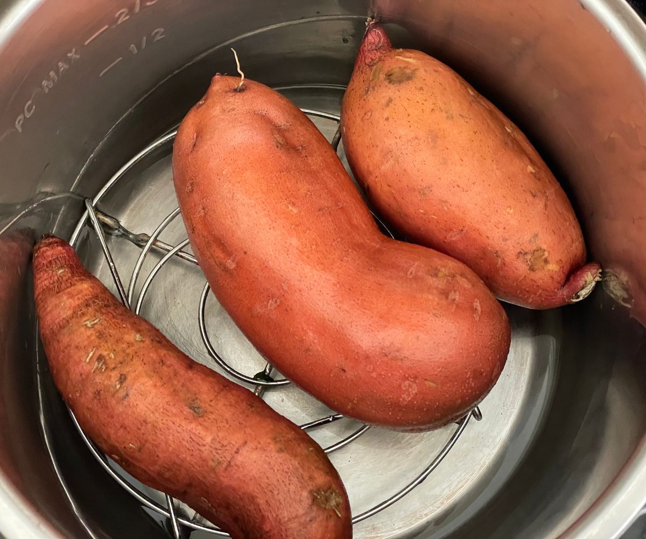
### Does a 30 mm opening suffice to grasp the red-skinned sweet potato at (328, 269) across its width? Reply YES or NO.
NO

